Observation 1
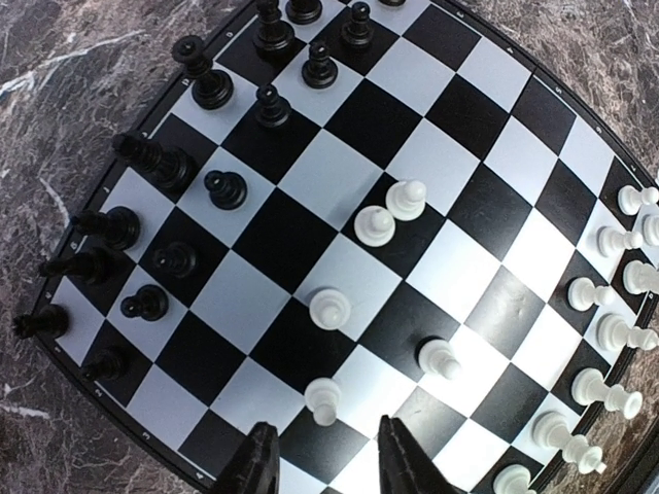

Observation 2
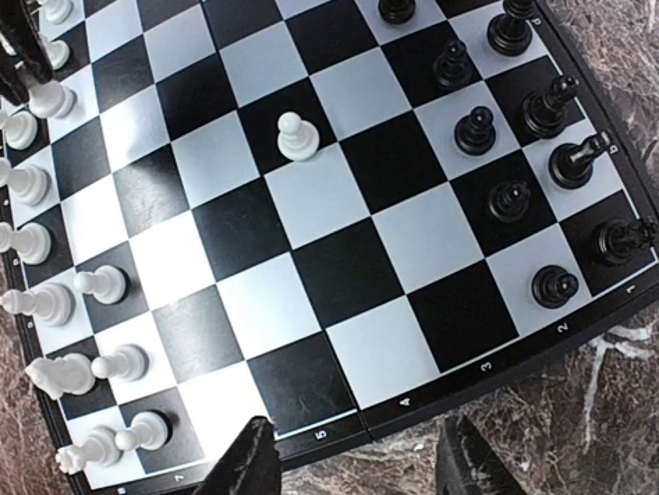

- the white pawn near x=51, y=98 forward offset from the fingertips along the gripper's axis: 94 millimetres
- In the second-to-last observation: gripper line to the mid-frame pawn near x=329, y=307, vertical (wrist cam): 12 millimetres up
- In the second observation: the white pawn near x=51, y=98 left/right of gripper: left
